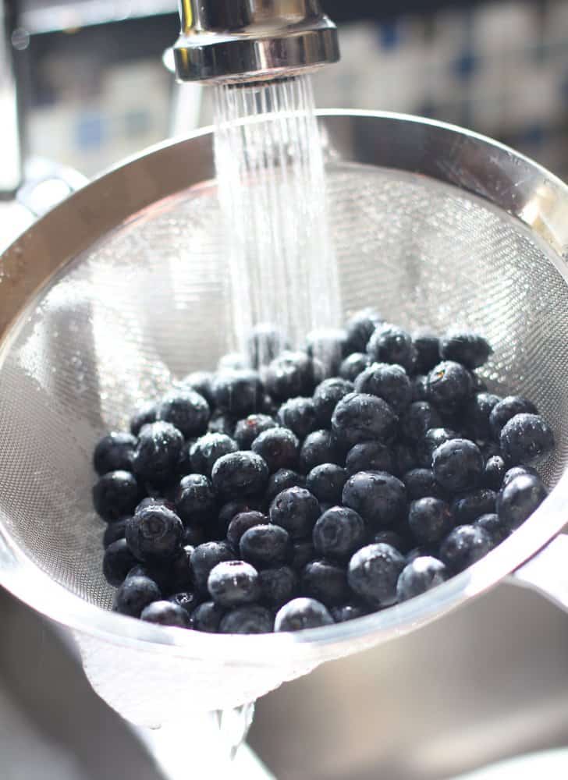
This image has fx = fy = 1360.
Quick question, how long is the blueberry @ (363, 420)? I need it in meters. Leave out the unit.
0.016

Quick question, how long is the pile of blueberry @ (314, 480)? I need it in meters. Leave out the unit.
0.111

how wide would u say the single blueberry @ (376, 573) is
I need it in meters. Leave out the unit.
0.014

